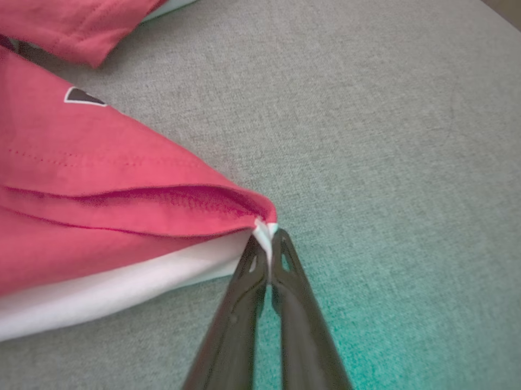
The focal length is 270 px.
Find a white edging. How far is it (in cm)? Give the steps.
Pixel: (81, 303)
Opposite edges: (79, 278), (90, 320)
Apparent size = √((90 − 79)² + (320 − 278)²) = 43 px
Real size ≈ 1.5 cm
Depth = focal length × real size / apparent size = 270 × 1.5 / 43 = 9.4 cm
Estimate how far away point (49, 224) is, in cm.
9.7
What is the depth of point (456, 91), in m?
0.151
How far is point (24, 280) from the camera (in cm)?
8.7
